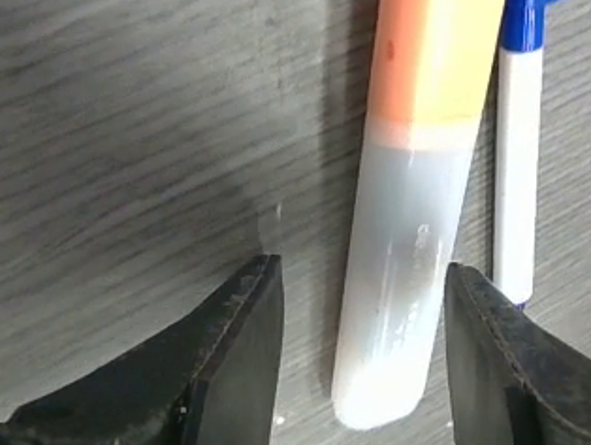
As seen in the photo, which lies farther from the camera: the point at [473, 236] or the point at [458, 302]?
Probably the point at [473, 236].
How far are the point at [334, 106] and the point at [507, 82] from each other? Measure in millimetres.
Roughly 38 millimetres in a straight line.
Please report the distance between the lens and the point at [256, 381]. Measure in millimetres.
That's 116 millimetres.
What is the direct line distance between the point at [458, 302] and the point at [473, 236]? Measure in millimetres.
roughly 55 millimetres
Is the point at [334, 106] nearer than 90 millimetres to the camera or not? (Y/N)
N
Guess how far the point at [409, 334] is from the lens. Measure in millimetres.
It's about 160 millimetres away.
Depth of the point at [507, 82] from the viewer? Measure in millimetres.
About 150 millimetres.
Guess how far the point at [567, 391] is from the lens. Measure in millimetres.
That's 80 millimetres.
